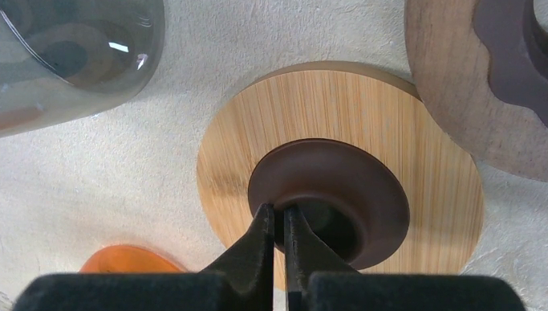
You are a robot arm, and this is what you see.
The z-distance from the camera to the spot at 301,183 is 13.1 cm.
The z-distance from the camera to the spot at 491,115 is 9.6 cm.
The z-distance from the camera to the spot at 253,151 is 14.2 cm.
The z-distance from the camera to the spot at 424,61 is 9.5 cm.
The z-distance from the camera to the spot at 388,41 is 11.9 cm.
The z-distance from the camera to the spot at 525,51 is 8.6 cm.
